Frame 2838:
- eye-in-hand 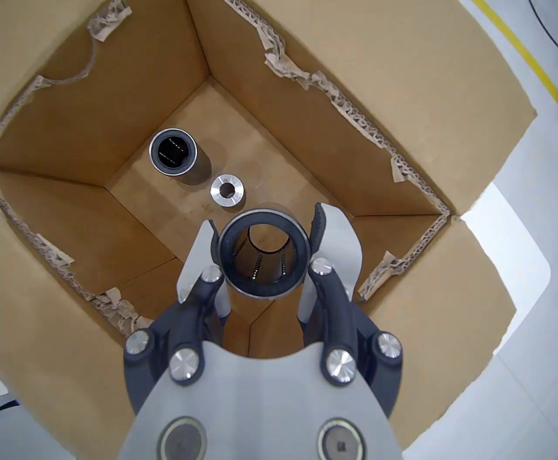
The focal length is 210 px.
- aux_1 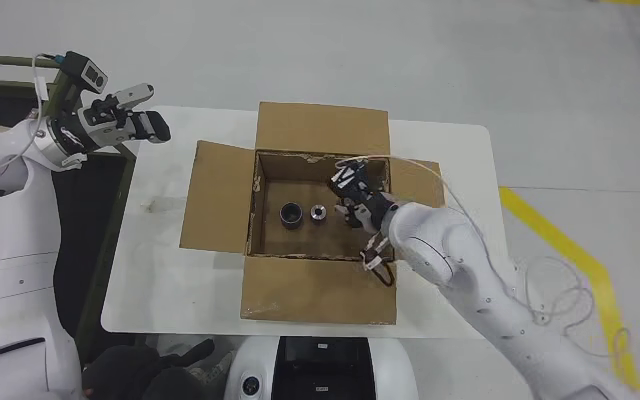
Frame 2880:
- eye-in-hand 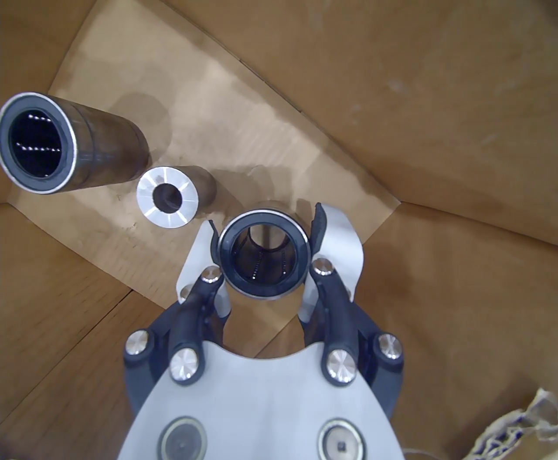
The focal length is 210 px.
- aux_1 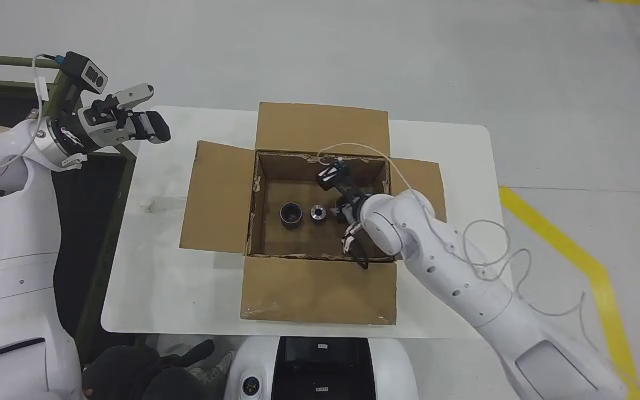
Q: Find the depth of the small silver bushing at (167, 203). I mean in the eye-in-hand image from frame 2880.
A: 0.133 m
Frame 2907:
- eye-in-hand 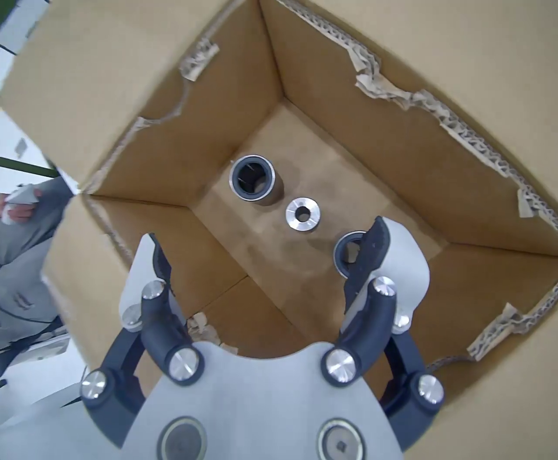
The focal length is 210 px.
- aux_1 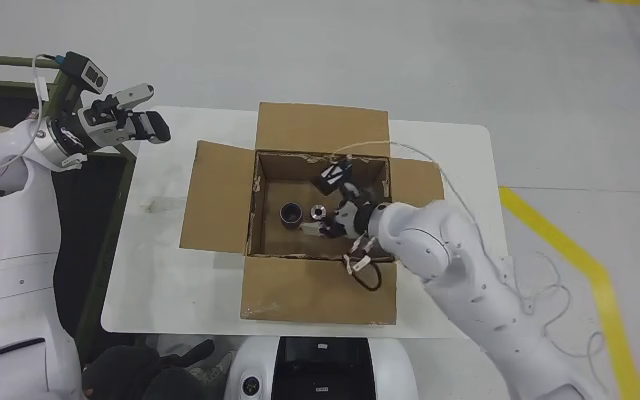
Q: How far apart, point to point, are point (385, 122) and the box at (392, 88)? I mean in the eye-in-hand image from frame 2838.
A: 0.026 m
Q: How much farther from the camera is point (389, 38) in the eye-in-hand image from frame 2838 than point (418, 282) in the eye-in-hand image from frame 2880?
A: 0.020 m
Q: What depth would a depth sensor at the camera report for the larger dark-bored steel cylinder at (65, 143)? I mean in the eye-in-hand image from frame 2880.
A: 0.096 m
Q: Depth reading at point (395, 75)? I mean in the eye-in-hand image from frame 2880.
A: 0.064 m
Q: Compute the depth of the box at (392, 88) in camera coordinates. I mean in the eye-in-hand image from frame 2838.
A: 0.138 m
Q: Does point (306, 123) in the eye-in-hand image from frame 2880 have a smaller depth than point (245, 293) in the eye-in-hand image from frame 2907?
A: yes
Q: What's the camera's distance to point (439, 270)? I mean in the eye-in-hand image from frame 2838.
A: 0.147 m
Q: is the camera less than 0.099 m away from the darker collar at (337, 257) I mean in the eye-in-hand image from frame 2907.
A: no
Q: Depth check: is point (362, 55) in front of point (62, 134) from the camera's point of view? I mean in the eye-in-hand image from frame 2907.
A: yes
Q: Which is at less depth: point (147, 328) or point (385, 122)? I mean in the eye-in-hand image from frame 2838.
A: point (147, 328)
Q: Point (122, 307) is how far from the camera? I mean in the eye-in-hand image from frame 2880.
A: 0.175 m
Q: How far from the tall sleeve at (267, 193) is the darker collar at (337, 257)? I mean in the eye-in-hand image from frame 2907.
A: 0.098 m
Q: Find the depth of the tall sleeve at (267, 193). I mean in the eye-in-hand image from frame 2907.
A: 0.222 m
